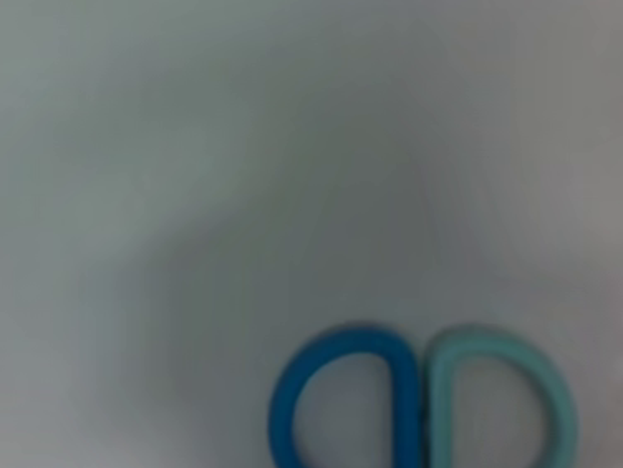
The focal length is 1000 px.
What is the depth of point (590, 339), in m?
0.179
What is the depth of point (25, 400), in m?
0.188
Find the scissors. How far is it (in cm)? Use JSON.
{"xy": [421, 457], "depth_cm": 18.0}
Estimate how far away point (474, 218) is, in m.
0.180
